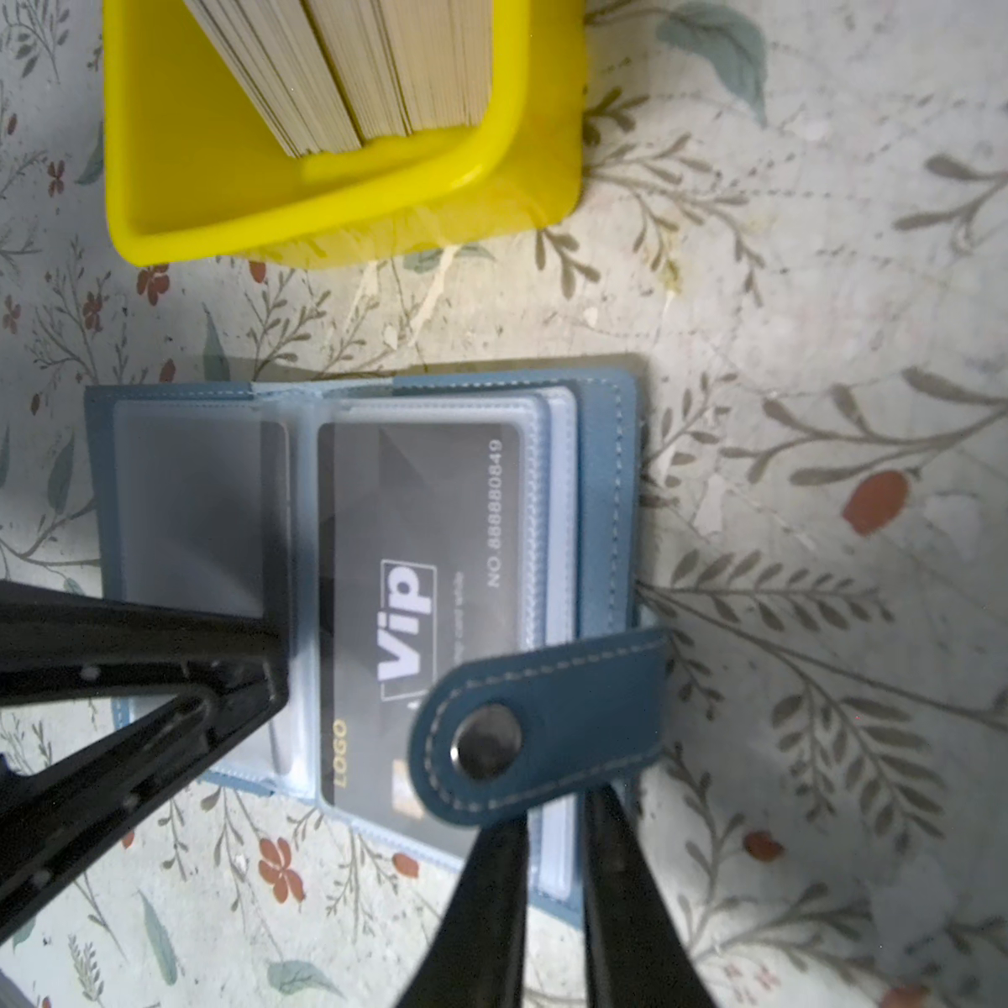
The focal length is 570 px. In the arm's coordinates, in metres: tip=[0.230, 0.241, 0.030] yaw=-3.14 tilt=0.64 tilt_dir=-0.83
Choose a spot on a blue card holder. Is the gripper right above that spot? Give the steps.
Blue card holder: at (587, 743)
Going straight down, the gripper lands at: (611, 763)
Gap right in the picture ≈ 0.008 m (as if seen from straight overhead; perspective puts the point's pixel left of the landing spot)
Gap up in the picture ≈ 0.017 m
Picture right, in the arm's axes = (cos(yaw), sin(yaw)) = (cos(-3.14), sin(-3.14)) = (-1.000, -0.002)
Picture up, in the arm's axes = (-sin(yaw), cos(yaw)) = (0.002, -1.000)
Move = gap right * picture right + gap up * picture up = 0.008 * (-1.000, -0.002) + 0.017 * (0.002, -1.000) = (-0.008, -0.017) m
New position = tip + move = (0.230, 0.241) + (-0.008, -0.017) = (0.222, 0.224) m
Distance to move = sqrt((-0.008)^2 + (-0.017)^2) = 0.019 m
Lined up (within 0.02 m)? 0.019 < 0.02, so yes
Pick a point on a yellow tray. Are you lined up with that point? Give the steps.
Yellow tray: at (207, 186)
Going straight down, the gripper lands at: (611, 763)
Gap right in the picture ≈ -0.081 m
Gap up in the picture ≈ 0.112 m
Picture right, in the arm's axes = (cos(yaw), sin(yaw)) = (cos(-3.14), sin(-3.14)) = (-1.000, -0.002)
Picture up, in the arm's axes = (-sin(yaw), cos(yaw)) = (0.002, -1.000)
Move = gap right * picture right + gap up * picture up = -0.081 * (-1.000, -0.002) + 0.112 * (0.002, -1.000) = (0.081, -0.112) m
New position = tip + move = (0.230, 0.241) + (0.081, -0.112) = (0.311, 0.129) m
Distance to move = sqrt(0.081^2 + (-0.112)^2) = 0.138 m
Lined up (within 0.02 m)? 0.138 >= 0.02, so no
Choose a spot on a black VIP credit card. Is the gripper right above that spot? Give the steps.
Black VIP credit card: at (425, 488)
Going straight down, the gripper lands at: (611, 763)
Gap right in the picture ≈ -0.033 m
Gap up in the picture ≈ 0.052 m
Picture right, in the arm's axes = (cos(yaw), sin(yaw)) = (cos(-3.14), sin(-3.14)) = (-1.000, -0.002)
Picture up, in the arm's axes = (-sin(yaw), cos(yaw)) = (0.002, -1.000)
Move = gap right * picture right + gap up * picture up = -0.033 * (-1.000, -0.002) + 0.052 * (0.002, -1.000) = (0.033, -0.052) m
New position = tip + move = (0.230, 0.241) + (0.033, -0.052) = (0.263, 0.189) m
Distance to move = sqrt(0.033^2 + (-0.052)^2) = 0.062 m
Lined up (within 0.02 m)? 0.062 >= 0.02, so no
